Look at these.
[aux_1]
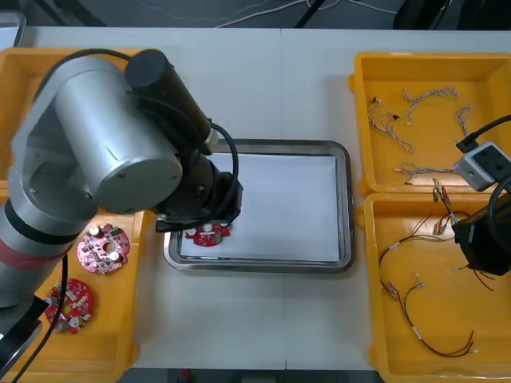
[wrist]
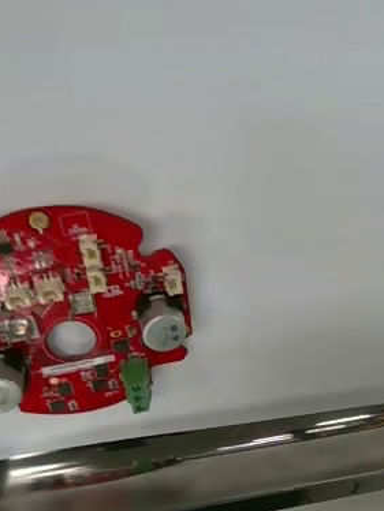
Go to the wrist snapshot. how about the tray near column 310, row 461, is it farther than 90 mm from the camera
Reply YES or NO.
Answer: YES
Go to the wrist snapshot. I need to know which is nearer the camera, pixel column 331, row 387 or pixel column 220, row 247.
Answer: pixel column 220, row 247
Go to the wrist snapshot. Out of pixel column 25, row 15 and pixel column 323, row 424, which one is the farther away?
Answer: pixel column 323, row 424
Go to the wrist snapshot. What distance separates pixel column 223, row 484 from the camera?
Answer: approx. 219 mm
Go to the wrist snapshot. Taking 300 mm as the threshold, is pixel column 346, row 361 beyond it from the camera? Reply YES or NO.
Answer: NO
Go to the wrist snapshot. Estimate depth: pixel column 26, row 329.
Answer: approx. 196 mm
